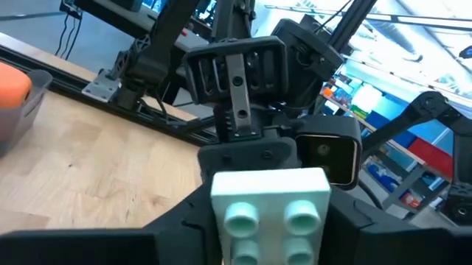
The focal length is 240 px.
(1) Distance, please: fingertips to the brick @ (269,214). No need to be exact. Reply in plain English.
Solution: The distance separating the brick @ (269,214) from the fingertips is 39 mm.
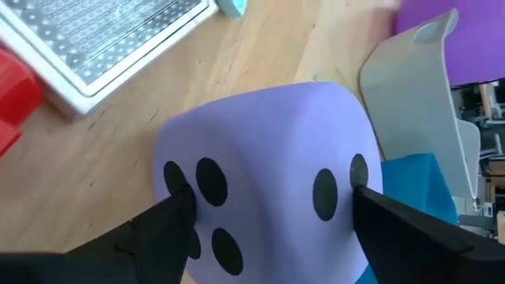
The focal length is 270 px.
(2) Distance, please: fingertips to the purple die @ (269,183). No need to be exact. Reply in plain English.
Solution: The distance separating the purple die @ (269,183) from the fingertips is 34 mm.
